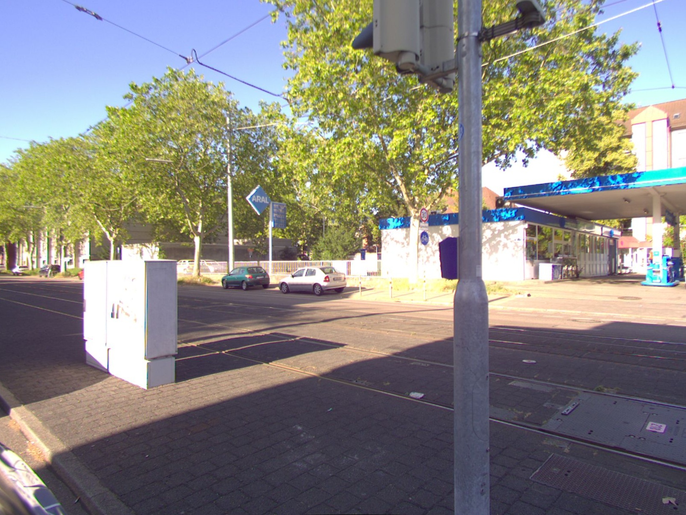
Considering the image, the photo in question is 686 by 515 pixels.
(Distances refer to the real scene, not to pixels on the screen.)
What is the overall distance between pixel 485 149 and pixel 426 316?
9.61m

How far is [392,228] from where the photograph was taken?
1109 inches

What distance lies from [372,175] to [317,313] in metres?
13.5

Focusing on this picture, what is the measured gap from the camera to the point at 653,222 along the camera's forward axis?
4811cm

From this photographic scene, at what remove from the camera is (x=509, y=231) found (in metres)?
22.9

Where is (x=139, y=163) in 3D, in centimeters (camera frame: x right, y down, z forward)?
(-1352, -610, 2892)

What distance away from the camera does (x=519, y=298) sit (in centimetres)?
1664

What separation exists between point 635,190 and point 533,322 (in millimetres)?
14735

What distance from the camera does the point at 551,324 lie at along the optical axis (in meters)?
9.38

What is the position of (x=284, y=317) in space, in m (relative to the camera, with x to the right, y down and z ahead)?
(-1.48, 1.47, 10.92)

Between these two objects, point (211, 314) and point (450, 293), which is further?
point (450, 293)

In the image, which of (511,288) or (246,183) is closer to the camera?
(511,288)

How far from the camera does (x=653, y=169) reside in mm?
48120

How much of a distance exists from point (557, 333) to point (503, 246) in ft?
53.0

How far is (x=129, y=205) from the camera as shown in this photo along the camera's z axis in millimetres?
38952

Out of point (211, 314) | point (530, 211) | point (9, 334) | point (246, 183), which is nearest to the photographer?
point (9, 334)

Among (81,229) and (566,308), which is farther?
(81,229)

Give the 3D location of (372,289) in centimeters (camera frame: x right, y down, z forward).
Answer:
(160, 169, 2299)

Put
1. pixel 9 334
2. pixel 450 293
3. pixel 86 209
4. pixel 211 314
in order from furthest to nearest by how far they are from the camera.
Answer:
pixel 86 209
pixel 450 293
pixel 211 314
pixel 9 334

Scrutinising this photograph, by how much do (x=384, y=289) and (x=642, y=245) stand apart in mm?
39391

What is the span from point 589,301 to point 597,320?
15.8 ft

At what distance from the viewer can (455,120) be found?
190 cm

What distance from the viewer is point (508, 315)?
12.0m
